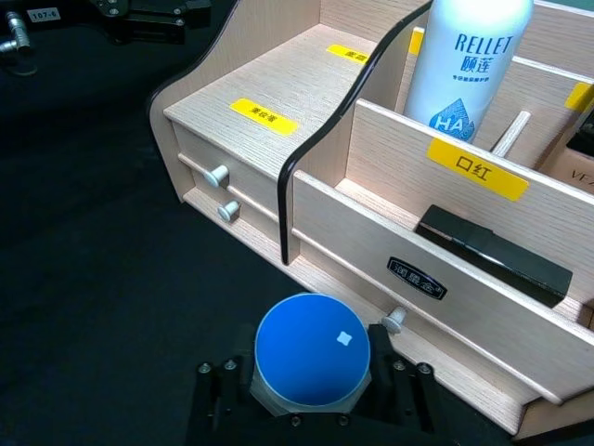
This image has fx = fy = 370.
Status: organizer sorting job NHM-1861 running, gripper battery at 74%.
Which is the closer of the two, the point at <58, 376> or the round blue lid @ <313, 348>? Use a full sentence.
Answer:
In this photo, of the point at <58, 376> and the round blue lid @ <313, 348>, the one closer to the camera is the round blue lid @ <313, 348>.
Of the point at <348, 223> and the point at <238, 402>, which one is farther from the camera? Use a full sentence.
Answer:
From the camera's viewpoint, the farther of the point at <238, 402> and the point at <348, 223> is the point at <348, 223>.
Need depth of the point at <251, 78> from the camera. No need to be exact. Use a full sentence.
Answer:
The camera depth at the point at <251, 78> is 10 inches.
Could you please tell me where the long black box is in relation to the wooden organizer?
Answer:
The long black box is lying in the front compartment of the wooden organizer.
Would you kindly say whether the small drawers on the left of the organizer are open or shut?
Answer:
They are shut.
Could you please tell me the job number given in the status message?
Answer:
NHM-1861
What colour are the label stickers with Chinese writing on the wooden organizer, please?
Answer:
The label stickers are yellow.
